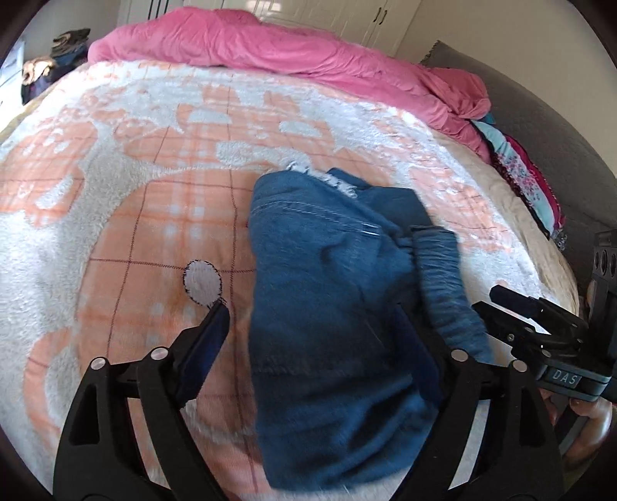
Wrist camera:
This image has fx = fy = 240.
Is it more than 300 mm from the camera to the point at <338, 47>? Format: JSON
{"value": true}
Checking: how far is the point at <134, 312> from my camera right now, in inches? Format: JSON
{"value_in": 4.2}
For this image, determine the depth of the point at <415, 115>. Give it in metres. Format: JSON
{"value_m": 0.640}
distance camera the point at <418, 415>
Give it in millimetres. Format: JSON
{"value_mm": 73}
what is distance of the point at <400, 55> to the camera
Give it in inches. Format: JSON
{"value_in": 77.1}
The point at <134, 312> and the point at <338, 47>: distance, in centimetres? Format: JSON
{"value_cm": 78.1}
